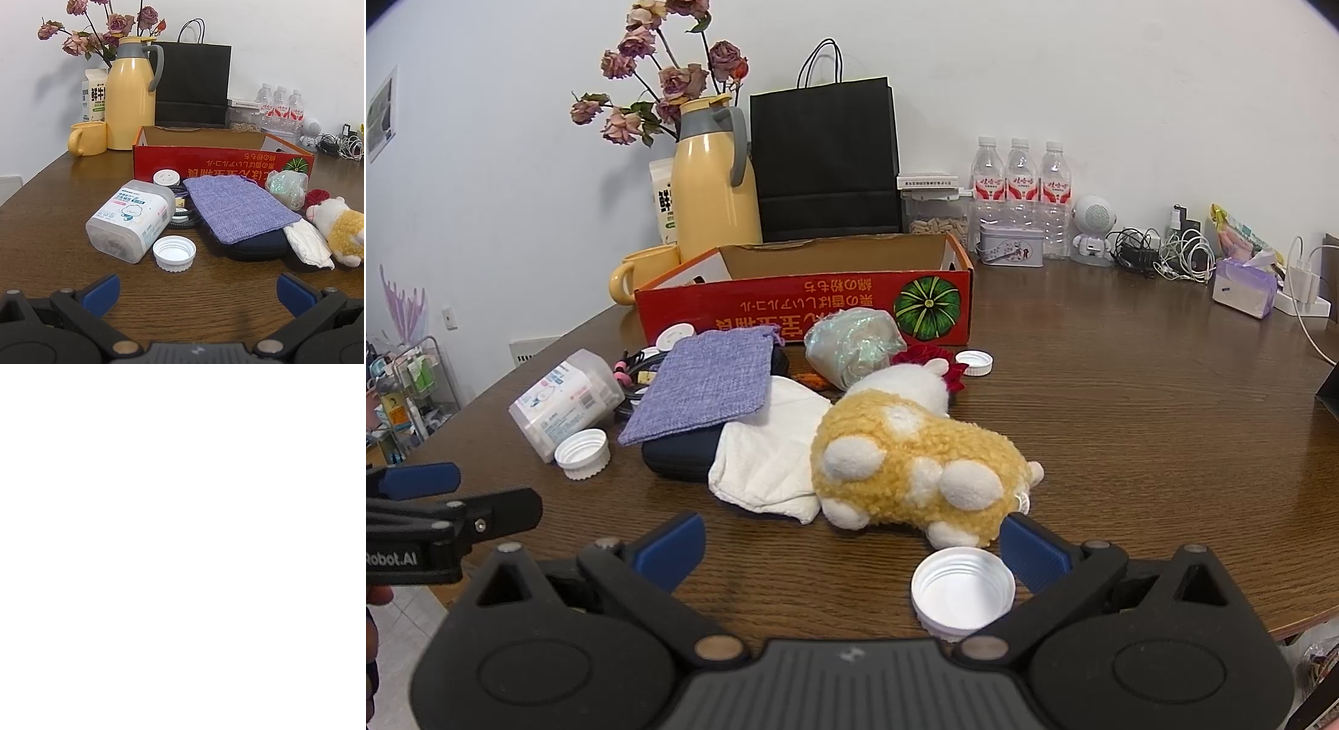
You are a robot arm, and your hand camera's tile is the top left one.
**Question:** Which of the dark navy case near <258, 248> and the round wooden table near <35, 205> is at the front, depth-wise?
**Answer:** the dark navy case

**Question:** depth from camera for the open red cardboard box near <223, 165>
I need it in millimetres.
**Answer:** 405 mm

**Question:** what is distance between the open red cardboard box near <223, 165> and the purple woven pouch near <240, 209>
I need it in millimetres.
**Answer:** 146 mm

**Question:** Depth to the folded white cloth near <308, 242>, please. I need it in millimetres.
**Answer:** 246 mm

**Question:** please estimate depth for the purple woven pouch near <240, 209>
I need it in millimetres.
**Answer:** 280 mm

